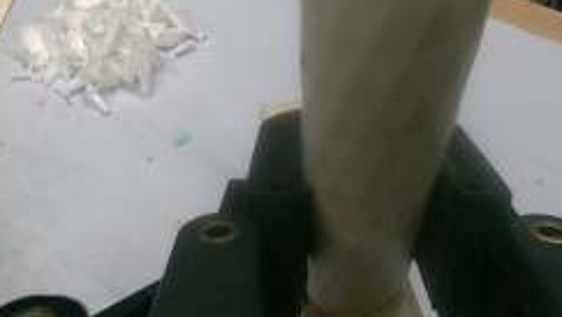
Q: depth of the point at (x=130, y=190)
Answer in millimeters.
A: 271 millimeters
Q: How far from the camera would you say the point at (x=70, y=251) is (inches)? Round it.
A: 10 inches
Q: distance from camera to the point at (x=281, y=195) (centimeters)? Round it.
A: 8 centimeters
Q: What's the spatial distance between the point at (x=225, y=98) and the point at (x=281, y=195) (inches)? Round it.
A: 10 inches
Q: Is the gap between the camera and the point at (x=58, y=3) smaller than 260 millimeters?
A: No
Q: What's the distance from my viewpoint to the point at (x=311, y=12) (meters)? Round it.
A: 0.06 meters
